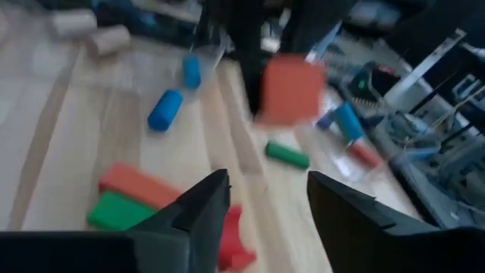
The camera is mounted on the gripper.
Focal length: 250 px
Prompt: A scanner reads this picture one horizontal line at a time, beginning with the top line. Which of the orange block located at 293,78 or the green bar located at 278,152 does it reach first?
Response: The orange block

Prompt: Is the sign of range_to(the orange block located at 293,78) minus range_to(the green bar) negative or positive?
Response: Negative

